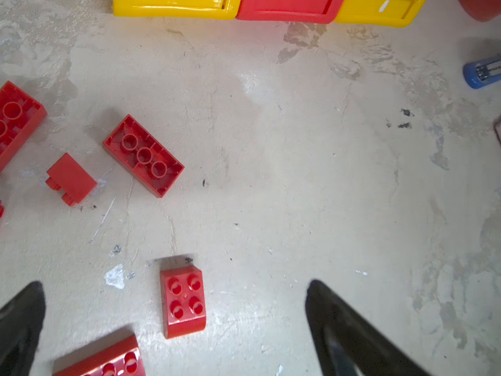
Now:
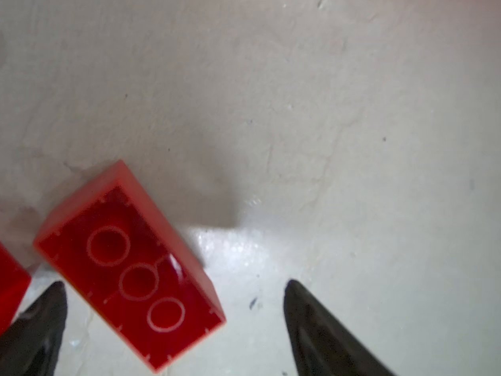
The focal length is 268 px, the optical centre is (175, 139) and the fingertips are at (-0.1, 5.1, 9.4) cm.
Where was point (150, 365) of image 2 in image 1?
[158, 193]
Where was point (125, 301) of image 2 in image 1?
[140, 164]
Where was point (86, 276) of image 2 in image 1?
[122, 155]
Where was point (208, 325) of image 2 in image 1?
[177, 170]
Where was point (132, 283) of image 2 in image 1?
[142, 156]
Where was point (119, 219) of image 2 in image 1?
[133, 130]
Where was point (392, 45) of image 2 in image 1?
[217, 62]
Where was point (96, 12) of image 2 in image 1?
[107, 73]
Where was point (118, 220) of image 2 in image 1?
[132, 130]
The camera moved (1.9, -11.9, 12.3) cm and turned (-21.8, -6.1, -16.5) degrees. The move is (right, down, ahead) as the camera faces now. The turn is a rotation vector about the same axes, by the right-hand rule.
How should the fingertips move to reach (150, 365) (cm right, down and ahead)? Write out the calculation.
In image 1: (158, 193)
Lens distortion: small
Corrected for the turn = (158, 193) rotated by (21.8, 6.1, 16.5) degrees = (187, 88)
Shift in y = 88 - 365 = -277 px
Pixels from centre = 88 - 139 = -51 px
Depth = (focal length * move down - pixels from centre * move ahead) / shift = (268 * (-11.9) - (-51) * 12.3) / (-277) = (-3189.2 - (-627.3)) / (-277) = -2561.9 / (-277) = 9.2 cm
Right of the camera ~ -0.8 cm
Down from the camera ~ 7.3 cm
From the fingertips = (right, down, depth) - fingertips = (-0.8, 7.3, 9.2) - (-0.1, 5.1, 9.4) = (-0.7, 2.2, -0.2) cm
Is that point where the fingertips would close? no
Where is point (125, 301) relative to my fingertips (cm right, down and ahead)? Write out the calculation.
In image 1: (140, 164)
Lens distortion: small
Corrected for the turn = (140, 164) rotated by (21.8, 6.1, 16.5) degrees = (177, 54)
Shift in y = 54 - 301 = -247 px
Pixels from centre = 54 - 139 = -85 px
Depth = (focal length * move down - pixels from centre * move ahead) / shift = (268 * (-11.9) - (-85) * 12.3) / (-247) = (-3189.2 - (-1045.5)) / (-247) = -2143.7 / (-247) = 8.7 cm
Right of the camera ~ -1.6 cm
Down from the camera ~ 4.9 cm
From the fingertips = (right, down, depth) - fingertips = (-1.6, 4.9, 8.7) - (-0.1, 5.1, 9.4) = (-1.5, -0.2, -0.7) cm
Is that point where the fingertips would close? yes
